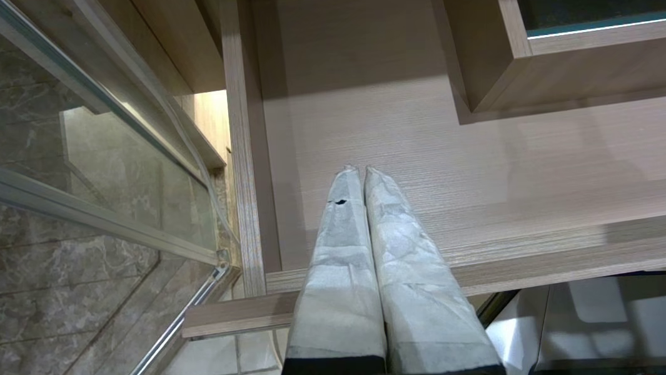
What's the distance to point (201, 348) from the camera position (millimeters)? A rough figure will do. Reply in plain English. The z-distance from the camera to point (201, 348) is 628 mm.
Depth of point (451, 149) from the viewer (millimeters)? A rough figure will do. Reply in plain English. From where the picture was taken, point (451, 149) is about 458 mm away.
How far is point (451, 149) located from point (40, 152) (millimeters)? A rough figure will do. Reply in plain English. As the crow flies, point (451, 149) to point (40, 152) is 380 mm.
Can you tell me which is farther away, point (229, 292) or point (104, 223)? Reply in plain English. Between point (229, 292) and point (104, 223), the more distant from the lens is point (229, 292).
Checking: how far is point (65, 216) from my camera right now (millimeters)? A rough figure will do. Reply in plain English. The camera sees point (65, 216) at a depth of 271 mm.
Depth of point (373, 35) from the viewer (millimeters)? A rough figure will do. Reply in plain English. Point (373, 35) lies at roughly 498 mm from the camera.
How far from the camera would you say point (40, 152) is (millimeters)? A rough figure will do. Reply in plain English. Looking through the camera, point (40, 152) is about 260 mm away.
